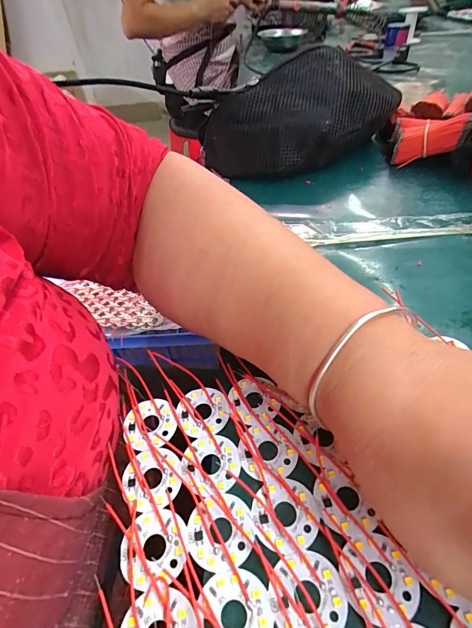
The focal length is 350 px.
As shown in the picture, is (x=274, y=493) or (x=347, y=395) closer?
(x=347, y=395)

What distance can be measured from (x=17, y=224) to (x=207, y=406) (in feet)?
0.459

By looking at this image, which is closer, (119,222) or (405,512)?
(405,512)

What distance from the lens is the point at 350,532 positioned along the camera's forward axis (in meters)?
0.156

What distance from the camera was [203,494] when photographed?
0.172 metres

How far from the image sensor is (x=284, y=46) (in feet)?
2.578

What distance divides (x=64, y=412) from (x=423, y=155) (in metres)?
0.417

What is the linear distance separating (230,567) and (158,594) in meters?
0.032

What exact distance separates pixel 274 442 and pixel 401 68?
2.500 ft

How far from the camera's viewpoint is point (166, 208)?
0.220 meters

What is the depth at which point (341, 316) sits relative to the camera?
0.154 metres

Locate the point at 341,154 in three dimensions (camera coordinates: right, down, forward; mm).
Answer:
(119, -180, 392)

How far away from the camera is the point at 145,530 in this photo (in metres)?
0.164

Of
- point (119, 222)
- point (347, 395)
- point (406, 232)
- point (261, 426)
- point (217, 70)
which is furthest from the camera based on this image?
point (217, 70)

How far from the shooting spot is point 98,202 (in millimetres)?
205

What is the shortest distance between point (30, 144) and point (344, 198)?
28.1 centimetres

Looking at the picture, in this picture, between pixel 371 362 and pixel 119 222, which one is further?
pixel 119 222

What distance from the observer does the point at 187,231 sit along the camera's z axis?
0.210m

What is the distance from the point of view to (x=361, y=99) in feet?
1.235

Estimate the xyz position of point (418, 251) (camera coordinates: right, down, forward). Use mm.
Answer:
(152, -52, 288)

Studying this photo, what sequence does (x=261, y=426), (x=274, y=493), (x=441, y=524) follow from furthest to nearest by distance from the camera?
(x=261, y=426), (x=274, y=493), (x=441, y=524)

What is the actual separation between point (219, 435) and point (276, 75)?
389 millimetres

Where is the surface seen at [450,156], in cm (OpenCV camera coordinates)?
(22.6, -16.6, 36.6)
